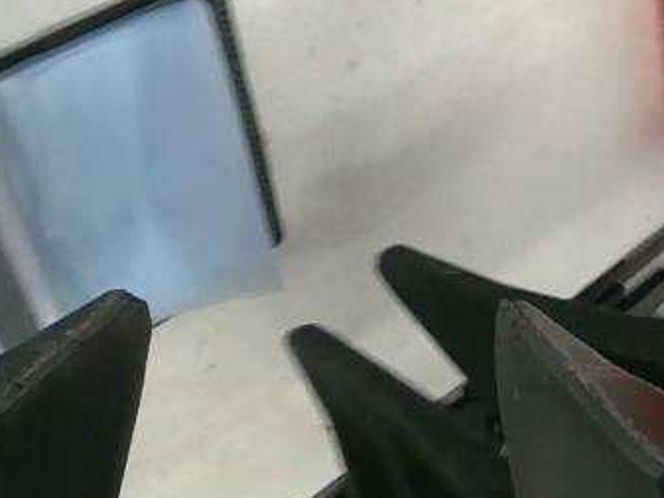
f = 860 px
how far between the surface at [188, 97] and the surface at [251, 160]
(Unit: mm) 40 mm
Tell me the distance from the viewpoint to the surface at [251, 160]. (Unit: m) 0.289 m
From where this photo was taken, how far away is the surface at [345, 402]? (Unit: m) 0.239 m
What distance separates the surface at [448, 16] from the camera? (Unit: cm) 32.8 cm
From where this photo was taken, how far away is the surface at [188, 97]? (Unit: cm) 25.7 cm
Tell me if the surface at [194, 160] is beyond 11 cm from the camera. yes
